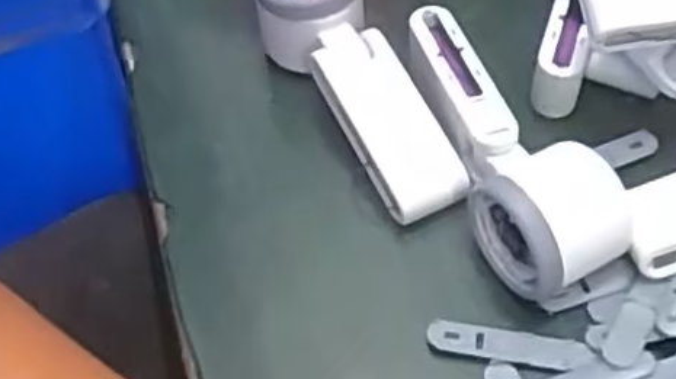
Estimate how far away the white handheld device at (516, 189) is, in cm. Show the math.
Opposite edges: (418, 7), (587, 276)
Actual span ≈ 15.6 cm
Span in the image = √((587 - 418)² + (276 - 7)²) = 318 px
Focal length ≈ 970 px
Depth = focal length × actual span / span in the image = 970 × 15.6 / 318 = 47.6 cm
